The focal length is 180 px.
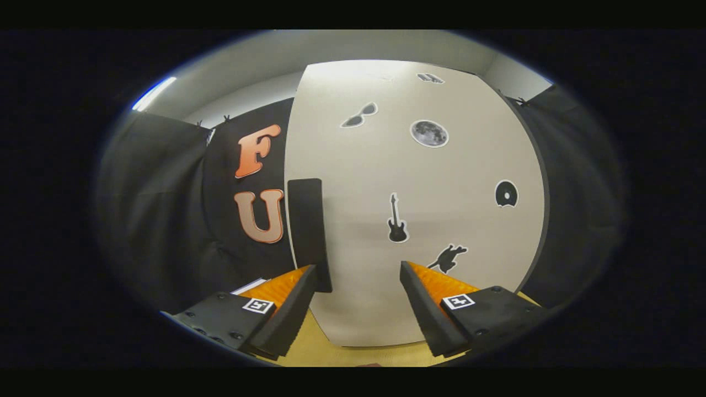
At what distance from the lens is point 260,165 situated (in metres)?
0.813

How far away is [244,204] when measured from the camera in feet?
2.661

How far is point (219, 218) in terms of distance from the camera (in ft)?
2.688

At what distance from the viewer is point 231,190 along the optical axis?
0.827 m

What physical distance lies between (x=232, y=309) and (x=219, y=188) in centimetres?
107.8

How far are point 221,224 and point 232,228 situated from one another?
9.5 cm

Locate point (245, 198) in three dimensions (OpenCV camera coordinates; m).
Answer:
(-0.575, -0.045, 0.811)

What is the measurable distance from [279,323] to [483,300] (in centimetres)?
10.6

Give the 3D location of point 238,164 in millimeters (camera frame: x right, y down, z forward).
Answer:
(-660, -267, 830)

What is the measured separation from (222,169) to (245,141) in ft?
0.776

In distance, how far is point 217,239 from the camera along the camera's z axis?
81.1cm

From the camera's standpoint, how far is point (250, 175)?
81.8 centimetres

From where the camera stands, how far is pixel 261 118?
83.2 centimetres

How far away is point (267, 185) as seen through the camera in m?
0.807

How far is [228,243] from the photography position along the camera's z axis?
0.811m

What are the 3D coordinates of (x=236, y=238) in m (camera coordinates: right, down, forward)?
(-0.654, 0.204, 0.811)
